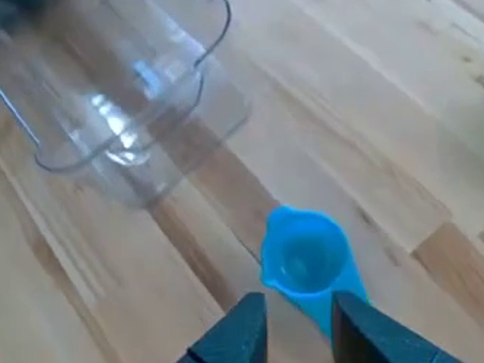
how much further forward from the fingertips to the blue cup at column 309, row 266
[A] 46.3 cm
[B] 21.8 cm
B
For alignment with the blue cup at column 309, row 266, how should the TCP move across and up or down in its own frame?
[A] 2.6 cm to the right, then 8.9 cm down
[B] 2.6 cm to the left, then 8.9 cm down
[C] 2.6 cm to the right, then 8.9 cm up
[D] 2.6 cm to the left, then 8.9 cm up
A
